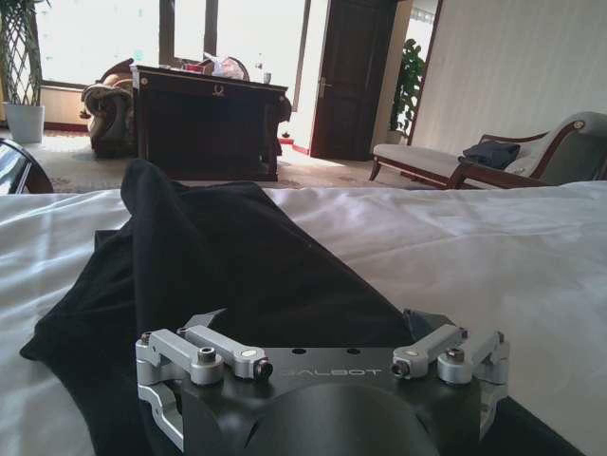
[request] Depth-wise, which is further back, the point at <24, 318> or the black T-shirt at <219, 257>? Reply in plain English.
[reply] Of the point at <24, 318> and the black T-shirt at <219, 257>, the camera is farther from the black T-shirt at <219, 257>.
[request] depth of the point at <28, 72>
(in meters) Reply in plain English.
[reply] Along the camera's viewing axis, the point at <28, 72> is 3.964 meters out.
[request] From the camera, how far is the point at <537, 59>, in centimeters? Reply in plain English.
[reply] The point at <537, 59> lies at roughly 315.8 centimeters from the camera.
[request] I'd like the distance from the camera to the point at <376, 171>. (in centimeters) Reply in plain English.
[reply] The point at <376, 171> lies at roughly 392.8 centimeters from the camera.
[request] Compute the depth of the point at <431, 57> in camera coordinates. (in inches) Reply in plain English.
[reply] The point at <431, 57> has a depth from the camera of 161.3 inches.
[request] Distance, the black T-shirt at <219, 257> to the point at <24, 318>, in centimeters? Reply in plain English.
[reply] The distance of the black T-shirt at <219, 257> from the point at <24, 318> is about 12.7 centimeters.
